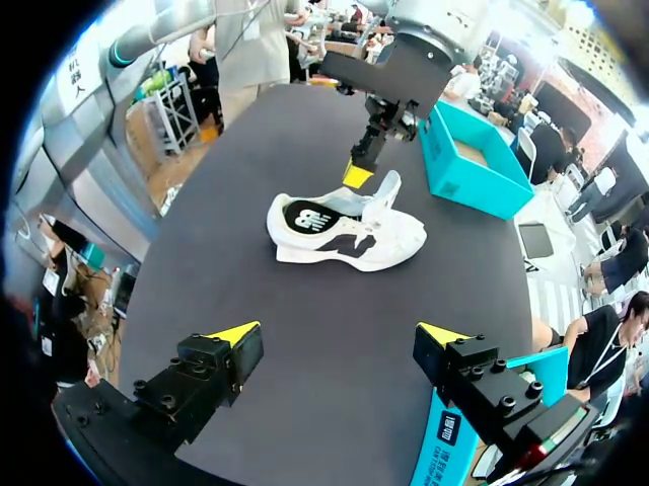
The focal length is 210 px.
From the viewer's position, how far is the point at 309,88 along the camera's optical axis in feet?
2.408

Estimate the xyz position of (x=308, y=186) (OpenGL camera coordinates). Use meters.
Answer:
(-0.069, 0.141, -0.466)

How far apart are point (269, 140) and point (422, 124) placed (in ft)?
1.661

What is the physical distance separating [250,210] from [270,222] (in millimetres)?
140

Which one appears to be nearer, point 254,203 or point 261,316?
point 261,316

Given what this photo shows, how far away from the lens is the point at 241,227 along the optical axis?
401 mm

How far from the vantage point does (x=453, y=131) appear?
2.093 ft

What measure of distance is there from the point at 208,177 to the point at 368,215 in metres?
0.429

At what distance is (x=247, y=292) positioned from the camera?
0.346 m

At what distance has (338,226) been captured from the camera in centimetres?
30.2

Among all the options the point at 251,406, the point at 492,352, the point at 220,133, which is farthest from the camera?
the point at 220,133

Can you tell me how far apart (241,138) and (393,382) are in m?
0.717

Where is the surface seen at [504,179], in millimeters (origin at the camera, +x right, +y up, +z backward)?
(406, 171, -389)

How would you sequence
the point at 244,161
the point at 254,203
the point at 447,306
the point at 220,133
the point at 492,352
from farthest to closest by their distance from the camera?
the point at 220,133, the point at 244,161, the point at 254,203, the point at 447,306, the point at 492,352

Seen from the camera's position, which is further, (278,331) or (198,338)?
(278,331)

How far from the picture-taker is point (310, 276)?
14.72 inches

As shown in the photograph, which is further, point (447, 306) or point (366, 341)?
point (447, 306)

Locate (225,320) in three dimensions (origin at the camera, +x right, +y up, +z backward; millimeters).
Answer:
(-196, -123, -317)

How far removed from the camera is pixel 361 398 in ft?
0.944

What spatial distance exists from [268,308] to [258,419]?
0.202 metres

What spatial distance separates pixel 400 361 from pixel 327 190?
1.245 ft

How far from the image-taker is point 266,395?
27.2 cm

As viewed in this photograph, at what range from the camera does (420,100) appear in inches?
5.89
